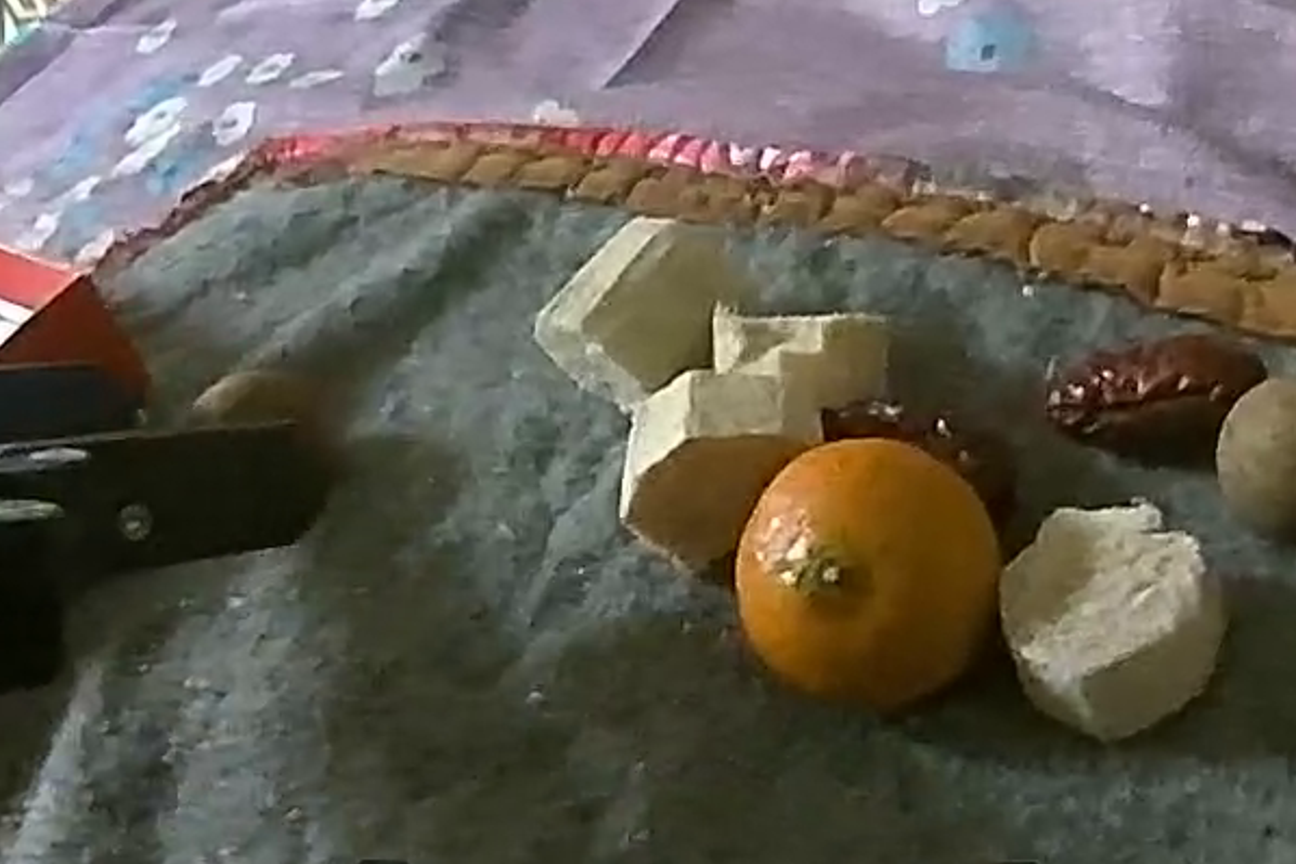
A guess about which side of the orange at pixel column 861, row 553 the chunk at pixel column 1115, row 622 is on turned out correct. Which side was guessed, right or left?
right
If you stood behind the lens, would the chunk be on your right compared to the orange at pixel column 861, row 553?
yes
